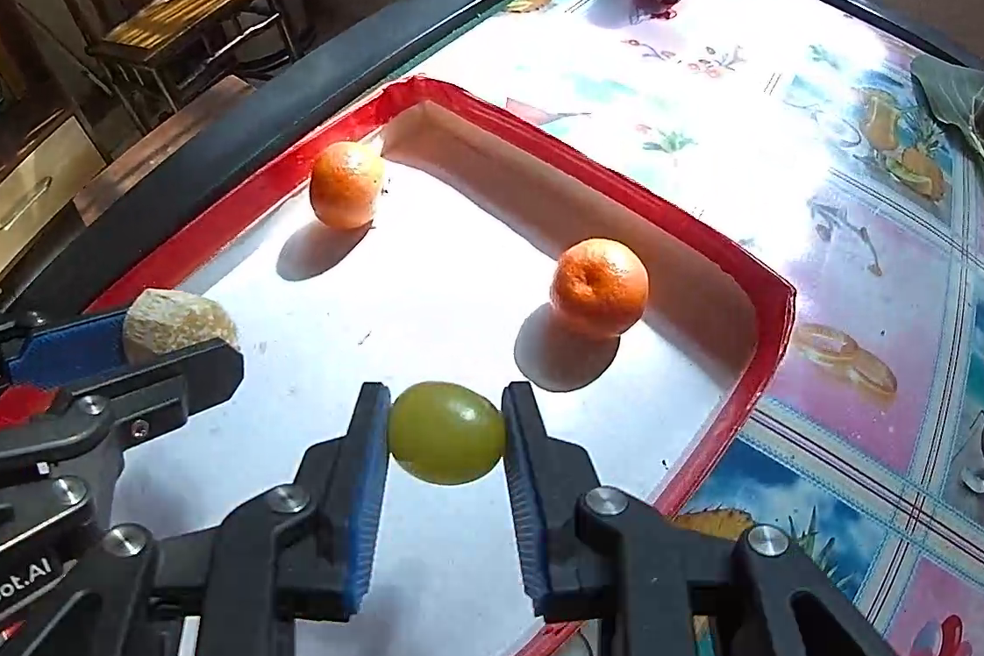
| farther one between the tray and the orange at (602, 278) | tray |
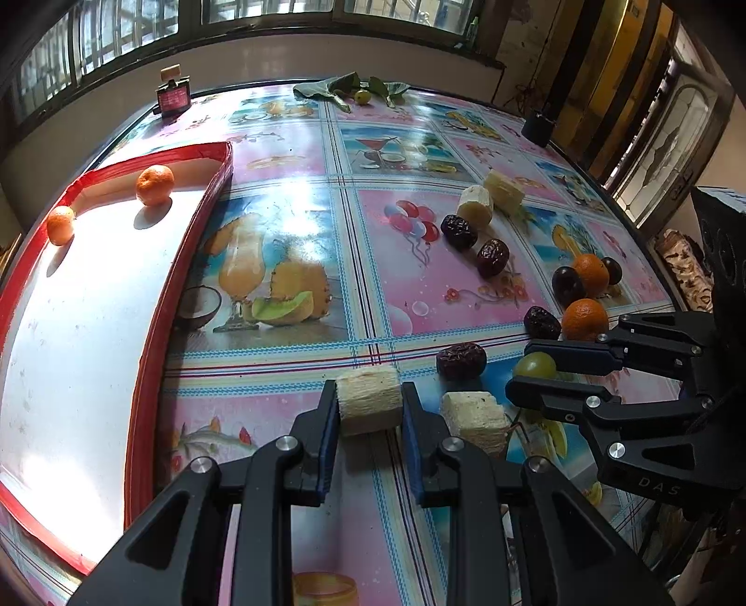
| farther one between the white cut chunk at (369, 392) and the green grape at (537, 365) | green grape |
